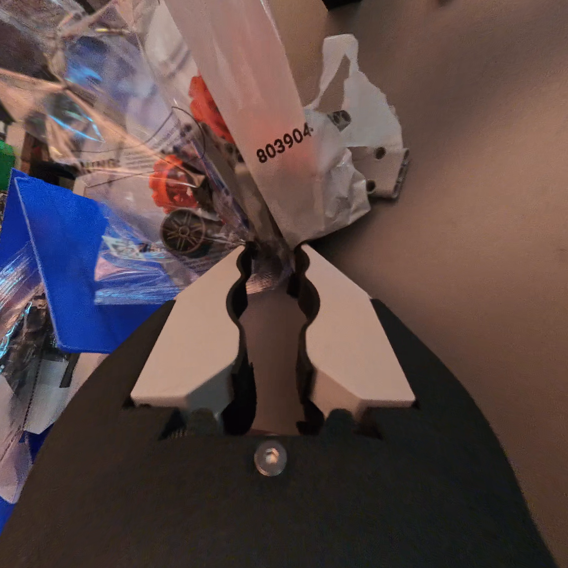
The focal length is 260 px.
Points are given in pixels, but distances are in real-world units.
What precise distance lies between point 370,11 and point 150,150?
147mm

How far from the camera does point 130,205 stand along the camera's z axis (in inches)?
4.81

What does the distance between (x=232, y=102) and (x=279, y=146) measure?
0.071 ft

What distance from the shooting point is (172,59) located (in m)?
0.089

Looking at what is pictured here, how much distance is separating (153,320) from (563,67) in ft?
0.570

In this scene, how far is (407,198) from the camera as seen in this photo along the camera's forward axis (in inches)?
5.15

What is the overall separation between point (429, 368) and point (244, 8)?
115 mm

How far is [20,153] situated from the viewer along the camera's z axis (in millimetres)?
1132

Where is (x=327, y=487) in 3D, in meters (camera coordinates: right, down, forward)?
(0.007, 0.035, 0.047)

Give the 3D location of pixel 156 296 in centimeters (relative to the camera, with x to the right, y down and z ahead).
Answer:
(-8.3, 0.7, 16.9)

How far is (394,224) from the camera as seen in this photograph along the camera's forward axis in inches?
5.28

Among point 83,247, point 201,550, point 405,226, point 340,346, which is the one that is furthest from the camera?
point 83,247

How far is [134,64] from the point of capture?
9.3cm

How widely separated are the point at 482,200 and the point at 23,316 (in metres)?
0.279

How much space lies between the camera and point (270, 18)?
0.077 metres

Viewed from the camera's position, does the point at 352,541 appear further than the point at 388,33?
No

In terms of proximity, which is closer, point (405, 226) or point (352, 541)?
point (352, 541)

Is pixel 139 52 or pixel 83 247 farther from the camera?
pixel 83 247

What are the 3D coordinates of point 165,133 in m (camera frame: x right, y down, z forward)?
(-0.049, -0.062, 0.105)

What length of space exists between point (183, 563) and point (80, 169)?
0.142 meters

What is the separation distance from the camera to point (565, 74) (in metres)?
0.099

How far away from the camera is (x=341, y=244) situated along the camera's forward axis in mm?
151

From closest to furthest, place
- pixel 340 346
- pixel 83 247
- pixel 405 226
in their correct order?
pixel 340 346 → pixel 405 226 → pixel 83 247
